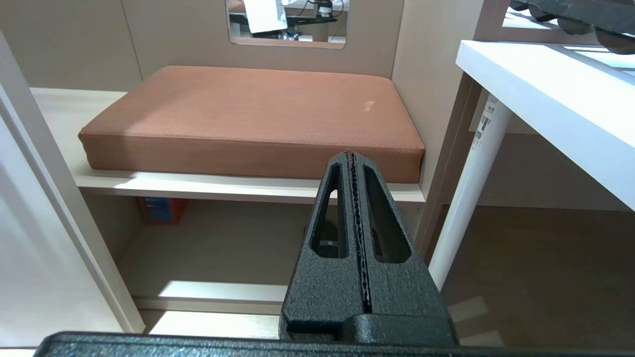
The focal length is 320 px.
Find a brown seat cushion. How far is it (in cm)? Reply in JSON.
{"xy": [258, 113], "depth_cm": 67.9}
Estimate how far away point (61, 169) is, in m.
0.52
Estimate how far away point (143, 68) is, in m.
0.93
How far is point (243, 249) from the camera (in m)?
0.92
